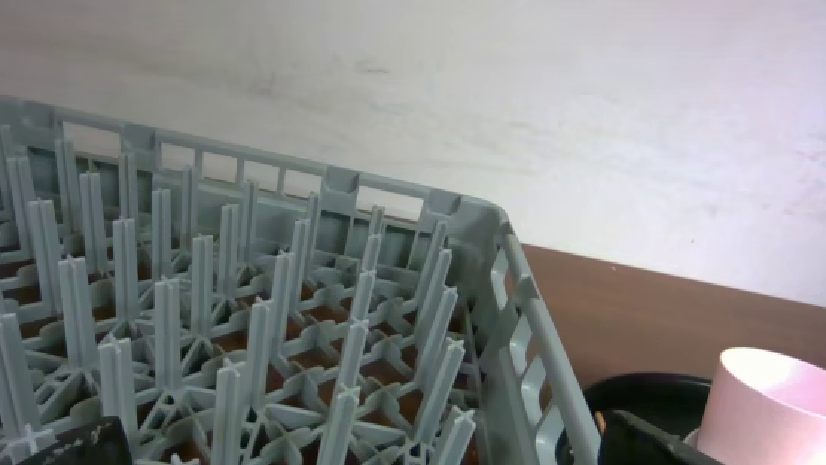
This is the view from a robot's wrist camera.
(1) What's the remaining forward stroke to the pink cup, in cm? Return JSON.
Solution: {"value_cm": 14.5}
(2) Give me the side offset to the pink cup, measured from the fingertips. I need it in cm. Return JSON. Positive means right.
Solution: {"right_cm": 24.1}
